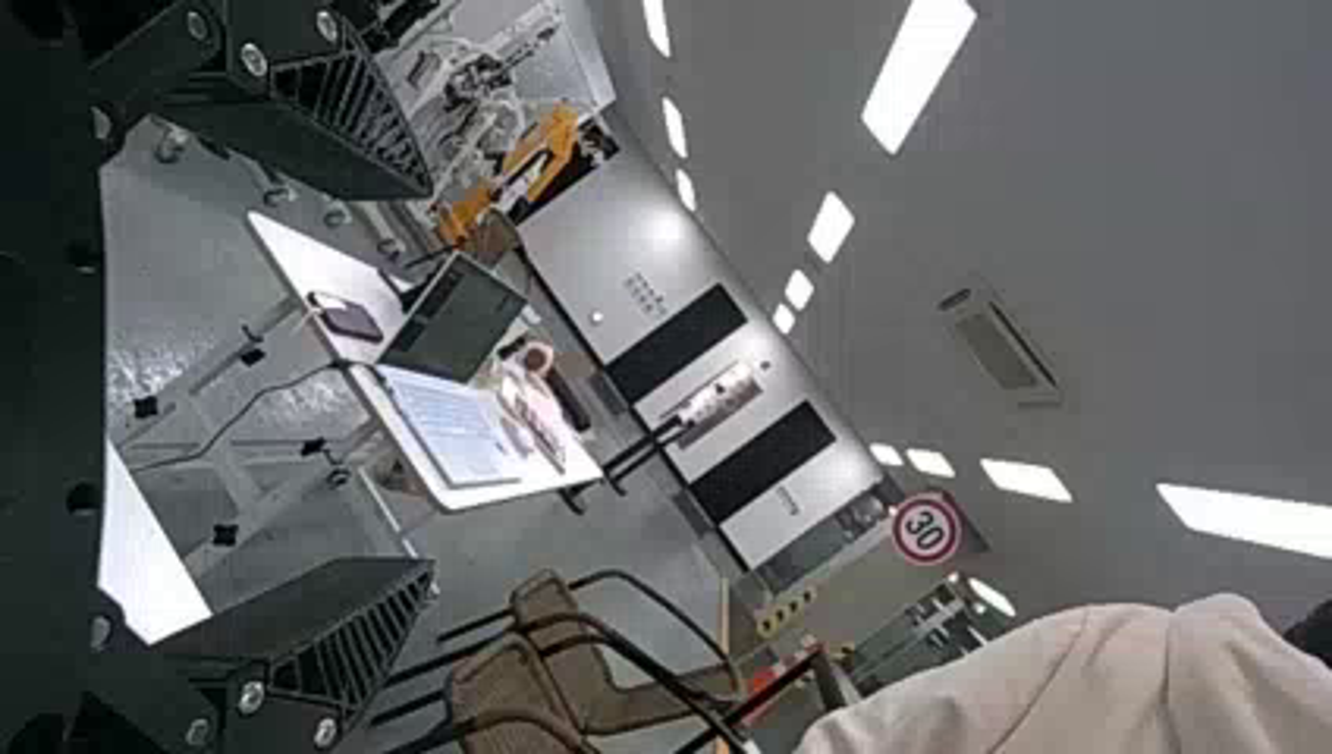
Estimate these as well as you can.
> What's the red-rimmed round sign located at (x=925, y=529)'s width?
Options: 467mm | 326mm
467mm
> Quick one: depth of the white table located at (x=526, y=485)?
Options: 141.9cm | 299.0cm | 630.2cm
141.9cm
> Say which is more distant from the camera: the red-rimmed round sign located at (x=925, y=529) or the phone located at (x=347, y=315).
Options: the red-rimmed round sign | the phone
the red-rimmed round sign
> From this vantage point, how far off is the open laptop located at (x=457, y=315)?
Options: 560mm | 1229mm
1229mm
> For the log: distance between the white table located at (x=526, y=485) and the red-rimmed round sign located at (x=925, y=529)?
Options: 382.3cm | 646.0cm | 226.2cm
382.3cm
